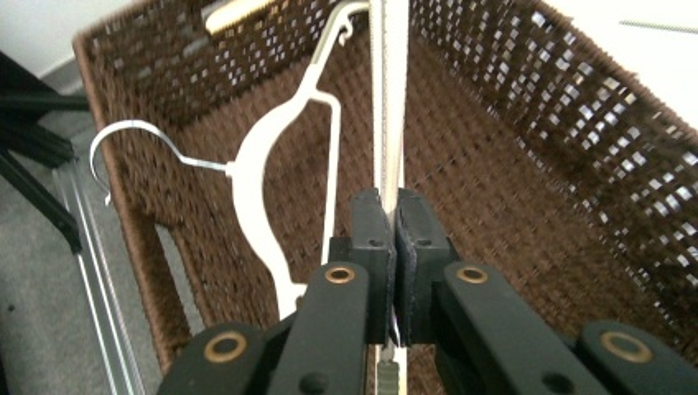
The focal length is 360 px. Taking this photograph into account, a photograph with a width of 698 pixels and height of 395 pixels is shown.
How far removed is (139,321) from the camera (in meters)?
0.955

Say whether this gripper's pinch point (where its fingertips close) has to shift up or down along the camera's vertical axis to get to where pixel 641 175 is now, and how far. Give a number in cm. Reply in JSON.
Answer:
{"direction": "up", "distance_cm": 1.9}

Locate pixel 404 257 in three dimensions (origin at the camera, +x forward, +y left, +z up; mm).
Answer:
(85, -13, -14)

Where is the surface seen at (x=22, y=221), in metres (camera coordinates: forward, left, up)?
(1.114, 1.029, -0.076)

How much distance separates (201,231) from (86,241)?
1.037 m

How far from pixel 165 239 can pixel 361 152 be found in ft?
0.553

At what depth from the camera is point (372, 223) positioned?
0.090 m

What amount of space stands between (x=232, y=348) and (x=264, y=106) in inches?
12.46

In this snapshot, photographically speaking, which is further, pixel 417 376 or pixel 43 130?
pixel 43 130

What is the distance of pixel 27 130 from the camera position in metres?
1.020

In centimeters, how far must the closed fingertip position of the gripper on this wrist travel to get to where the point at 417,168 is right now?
19.5

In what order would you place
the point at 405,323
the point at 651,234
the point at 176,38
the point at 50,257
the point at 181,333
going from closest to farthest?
the point at 405,323, the point at 181,333, the point at 651,234, the point at 176,38, the point at 50,257

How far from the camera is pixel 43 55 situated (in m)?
1.137

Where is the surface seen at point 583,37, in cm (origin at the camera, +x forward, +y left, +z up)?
(18.1, -12.0, 8.2)

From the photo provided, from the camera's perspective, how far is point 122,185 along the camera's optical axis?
0.672ft

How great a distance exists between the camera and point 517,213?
0.893ft

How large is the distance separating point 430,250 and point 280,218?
0.242 metres

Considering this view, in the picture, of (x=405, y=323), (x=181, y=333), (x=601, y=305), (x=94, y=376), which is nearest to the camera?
(x=405, y=323)

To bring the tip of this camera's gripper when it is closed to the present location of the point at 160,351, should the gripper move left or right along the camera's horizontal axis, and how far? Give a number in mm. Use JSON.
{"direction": "left", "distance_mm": 97}

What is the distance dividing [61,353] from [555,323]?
1.195m

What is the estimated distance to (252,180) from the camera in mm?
238

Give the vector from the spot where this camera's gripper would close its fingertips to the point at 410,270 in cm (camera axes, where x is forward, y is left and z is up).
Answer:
(-3.4, -0.4, -0.9)

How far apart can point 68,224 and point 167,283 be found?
113.6cm

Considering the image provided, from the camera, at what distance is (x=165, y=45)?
288 millimetres

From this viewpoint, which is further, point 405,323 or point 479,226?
point 479,226

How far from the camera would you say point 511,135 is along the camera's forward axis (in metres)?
0.293

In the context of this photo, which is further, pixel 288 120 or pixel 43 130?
pixel 43 130
